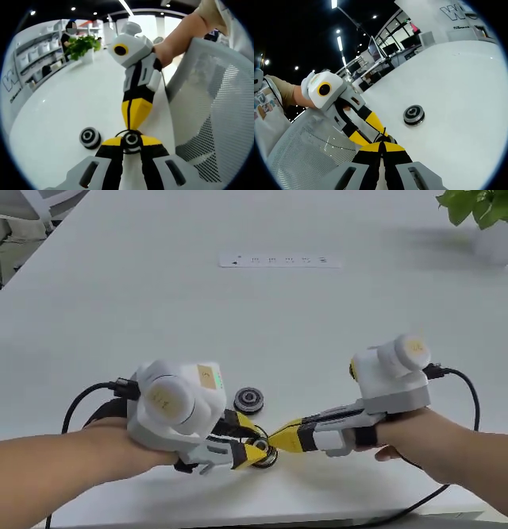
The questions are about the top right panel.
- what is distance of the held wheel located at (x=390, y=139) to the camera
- The held wheel located at (x=390, y=139) sits about 13.0 cm away.
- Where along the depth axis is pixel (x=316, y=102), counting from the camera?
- Estimated at 12.3 cm.
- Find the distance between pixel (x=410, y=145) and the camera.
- That's 12.0 cm.
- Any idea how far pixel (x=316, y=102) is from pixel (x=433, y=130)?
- Approximately 21.6 cm.
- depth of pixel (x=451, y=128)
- Roughly 9.4 cm from the viewpoint.
